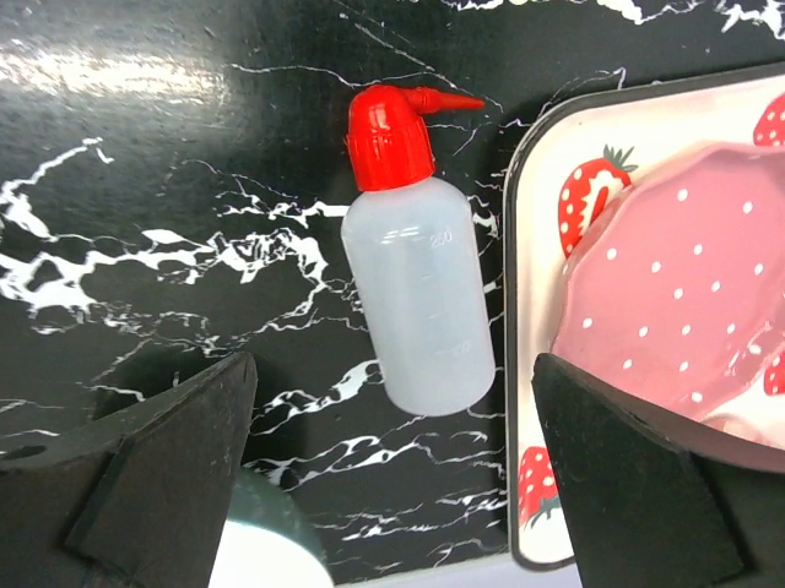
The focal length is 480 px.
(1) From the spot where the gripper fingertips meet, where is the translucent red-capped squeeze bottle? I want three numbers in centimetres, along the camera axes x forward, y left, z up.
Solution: (4.6, -0.6, 4.7)
